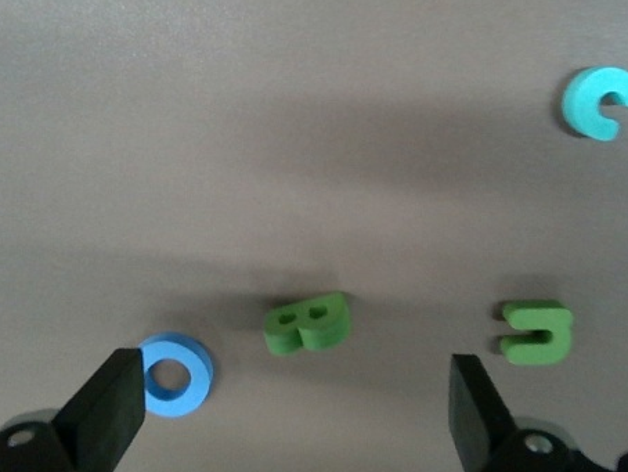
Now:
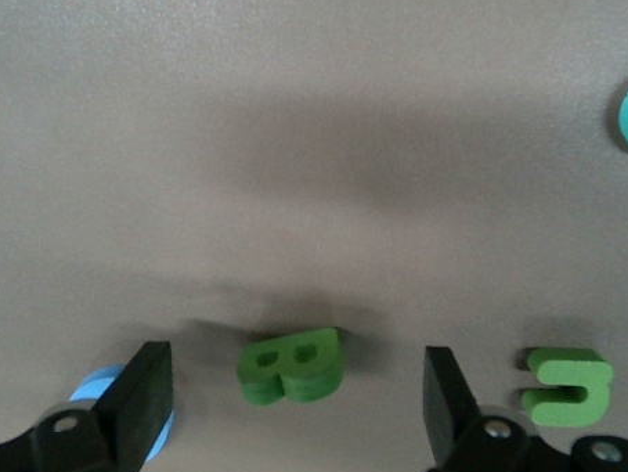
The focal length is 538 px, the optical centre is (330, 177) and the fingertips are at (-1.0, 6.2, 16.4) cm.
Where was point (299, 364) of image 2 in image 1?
[313, 320]
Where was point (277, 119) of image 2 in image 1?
[284, 123]
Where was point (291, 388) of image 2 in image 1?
[308, 339]
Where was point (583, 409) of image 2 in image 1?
[549, 348]
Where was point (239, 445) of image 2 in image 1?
[269, 390]
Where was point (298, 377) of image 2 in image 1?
[313, 330]
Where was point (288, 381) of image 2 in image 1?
[305, 333]
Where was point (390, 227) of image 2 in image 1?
[382, 207]
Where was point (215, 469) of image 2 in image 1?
[249, 412]
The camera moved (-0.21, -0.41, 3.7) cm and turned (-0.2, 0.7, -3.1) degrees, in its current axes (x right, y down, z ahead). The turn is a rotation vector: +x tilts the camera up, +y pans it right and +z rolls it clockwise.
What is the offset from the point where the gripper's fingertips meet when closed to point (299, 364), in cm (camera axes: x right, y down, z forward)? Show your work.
Match in image 1: (313, 320)
Lens distortion: small
Corrected for the turn = (313, 320) rotated by (0.2, -0.7, 3.1) degrees = (299, 317)
Shift in y = 317 − 364 = -47 px
Pixels from centre = 317 − 177 = 140 px
Depth = (focal length × move down − pixels from centre × move ahead) / shift = (538 × (-0.41) − 140 × 3.7) / (-47) = (-220.58 − 518) / (-47) = -738.58 / (-47) = 15.7 cm
Right of the camera = (x − centre x) × depth / focal length = (299 − 330) × 15.7 / 538 = -0.9 cm
Down from the camera = (y − centre y) × depth / focal length = (364 − 177) × 15.7 / 538 = 5.5 cm
Offset = (right, down, depth) − fingertips = (-0.9, 5.5, 15.7) − (-1.0, 6.2, 16.4) = (0.1, -0.7, -0.7) cm
Is that point where the fingertips would close? yes
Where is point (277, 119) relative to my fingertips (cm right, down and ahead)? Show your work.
Match in image 1: (284, 123)
Lens distortion: small
Corrected for the turn = (284, 123) rotated by (0.2, -0.7, 3.1) degrees = (280, 118)
Shift in x = 280 − 277 = 3 px, too small to triangulate
Estimated depth ≈ 15.5 cm
Right of the camera = (x − centre x) × depth / focal length = (277 − 330) × 15.5 / 538 = -1.5 cm
Down from the camera = (y − centre y) × depth / focal length = (119 − 177) × 15.5 / 538 = -1.7 cm
Offset = (right, down, depth) − fingertips = (-1.5, -1.7, 15.5) − (-1.0, 6.2, 16.4) = (-0.5, -7.9, -0.9) cm
Is that point where the fingertips would close? no
